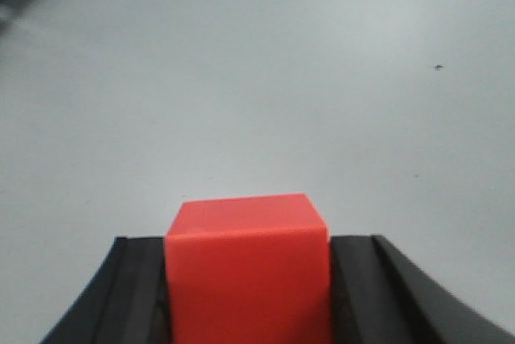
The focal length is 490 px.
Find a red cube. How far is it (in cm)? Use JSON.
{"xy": [248, 258], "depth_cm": 9.8}
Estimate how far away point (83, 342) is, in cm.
7.6
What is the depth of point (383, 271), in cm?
9.4
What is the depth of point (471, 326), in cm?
7.3
